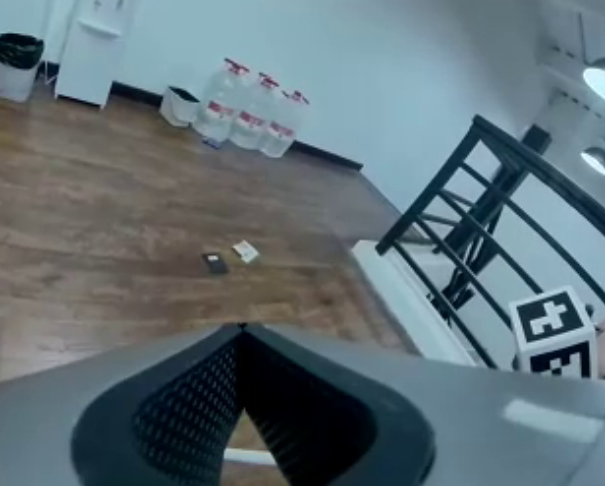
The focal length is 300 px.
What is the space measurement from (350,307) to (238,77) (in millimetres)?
1508

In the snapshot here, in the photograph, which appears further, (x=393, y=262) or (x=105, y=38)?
(x=393, y=262)

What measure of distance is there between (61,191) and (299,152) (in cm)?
212.6

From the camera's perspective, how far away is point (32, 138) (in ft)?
2.84

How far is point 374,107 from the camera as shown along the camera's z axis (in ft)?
8.87

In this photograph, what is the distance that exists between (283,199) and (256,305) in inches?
34.16

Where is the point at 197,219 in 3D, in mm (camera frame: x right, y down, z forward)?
(-437, -92, 1189)

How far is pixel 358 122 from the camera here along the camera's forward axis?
9.063 feet

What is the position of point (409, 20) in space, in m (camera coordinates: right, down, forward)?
(1.042, -1.886, 2.168)

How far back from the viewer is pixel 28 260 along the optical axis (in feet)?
2.02

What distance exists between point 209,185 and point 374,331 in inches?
41.01

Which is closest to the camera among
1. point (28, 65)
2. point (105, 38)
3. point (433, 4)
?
point (28, 65)

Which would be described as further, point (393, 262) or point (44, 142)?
point (393, 262)

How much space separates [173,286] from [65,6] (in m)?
1.59

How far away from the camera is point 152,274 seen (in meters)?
0.87

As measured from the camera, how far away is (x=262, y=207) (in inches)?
61.82

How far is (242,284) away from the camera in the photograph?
109.2cm

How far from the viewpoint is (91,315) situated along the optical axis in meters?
0.66

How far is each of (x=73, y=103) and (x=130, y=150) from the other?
520mm

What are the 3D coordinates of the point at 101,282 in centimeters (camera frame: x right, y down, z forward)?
(-56.8, 13.6, 73.9)

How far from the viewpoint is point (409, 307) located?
5.028 feet

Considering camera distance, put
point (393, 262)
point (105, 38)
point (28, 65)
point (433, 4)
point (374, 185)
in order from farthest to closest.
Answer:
1. point (374, 185)
2. point (433, 4)
3. point (393, 262)
4. point (105, 38)
5. point (28, 65)
